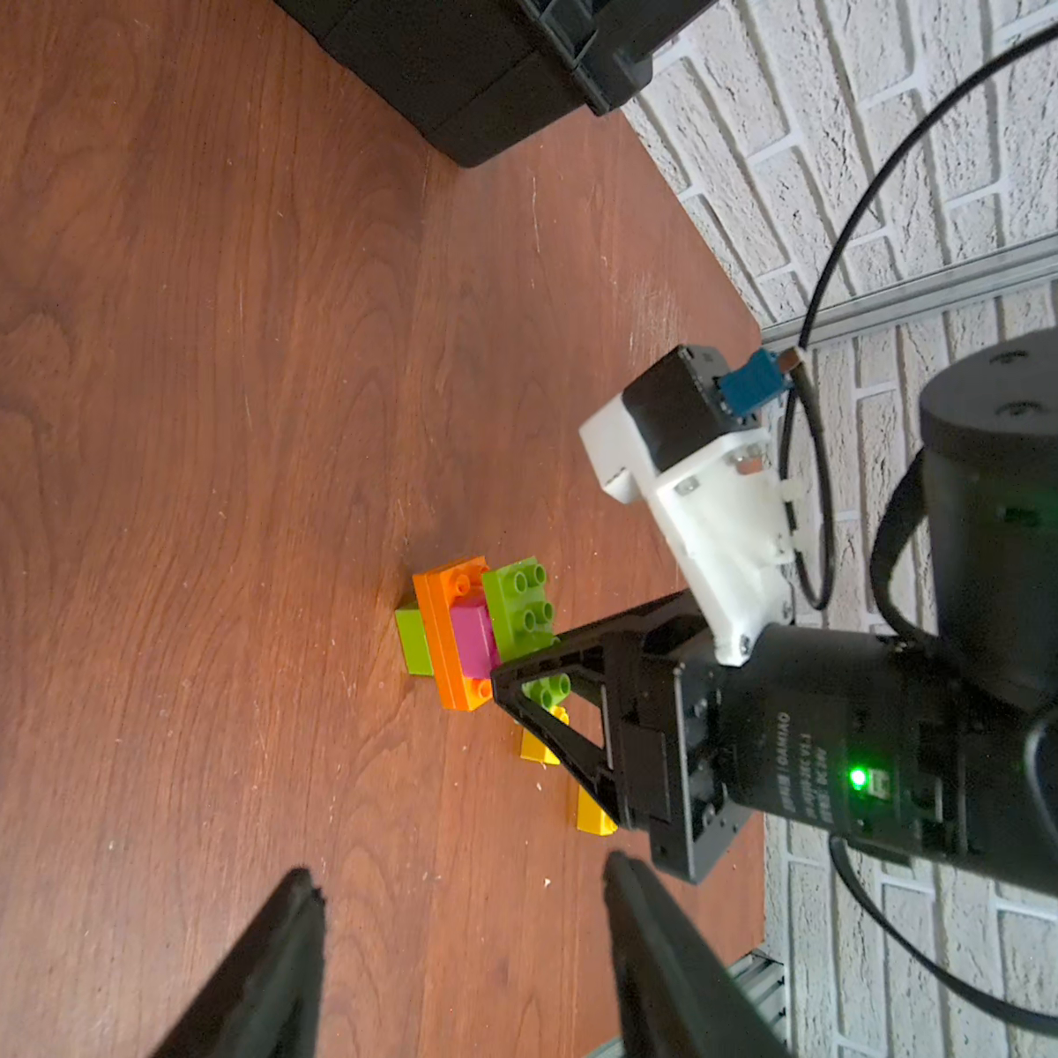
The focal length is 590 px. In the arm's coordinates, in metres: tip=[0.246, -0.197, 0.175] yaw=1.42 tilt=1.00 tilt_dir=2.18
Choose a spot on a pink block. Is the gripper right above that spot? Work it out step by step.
Pink block: pixel (467, 633)
Spot straight below the gripper: (111, 751)
Offset right in the picture ~ 0.130 m
Offset up in the picture ~ 0.038 m
Picture right, in the arm's axes = (cos(yaw), sin(yaw)) = (cos(1.42), sin(1.42)) = (0.150, 0.989)
Picture up, in the arm's axes = (-sin(yaw), cos(yaw)) = (-0.989, 0.150)
Move = offset right * picture right + offset up * picture up = 0.130 * (0.150, 0.989) + 0.038 * (-0.989, 0.150) = (-0.018, 0.134) m
New position = tip + move = (0.246, -0.197) + (-0.018, 0.134) = (0.228, -0.063) m
Length of the move = sqrt((-0.018)**2 + 0.134**2) = 0.135 m
Lined up (within 0.02 m)? 0.135 >= 0.02, so no
